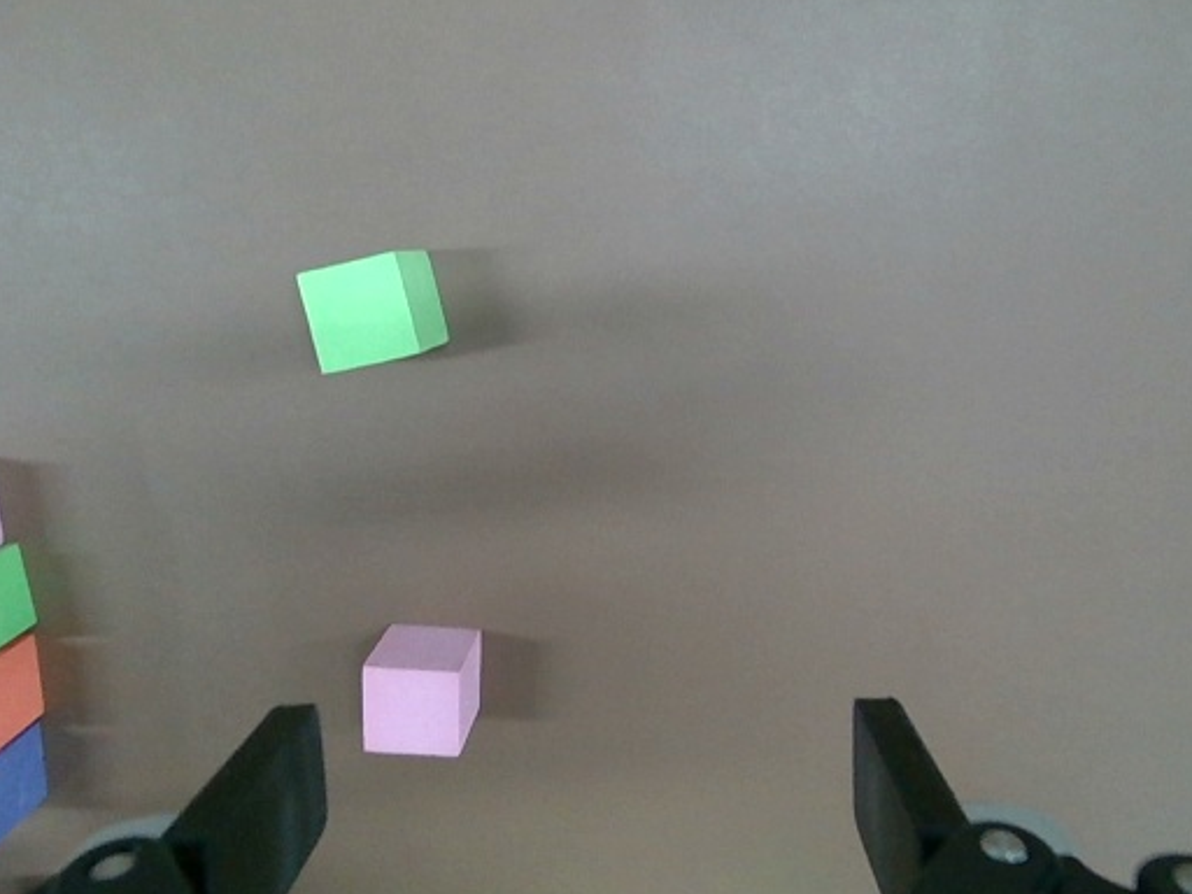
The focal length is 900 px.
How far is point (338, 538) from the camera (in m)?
0.605
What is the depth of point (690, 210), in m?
0.547
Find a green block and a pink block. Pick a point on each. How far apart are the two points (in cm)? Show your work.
Green block: pixel (373, 310), depth ≈ 50.6 cm
Pink block: pixel (420, 678), depth ≈ 55.7 cm
Difference in the image plane ≈ 22.4 cm
Depth difference = 55.7 − 50.6 = 5.1 cm
Straight-line distance = √(difference in the image plane² + depth difference²) = √(22.4² + 5.1²) = 23.0 cm
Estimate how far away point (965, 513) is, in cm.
57.7
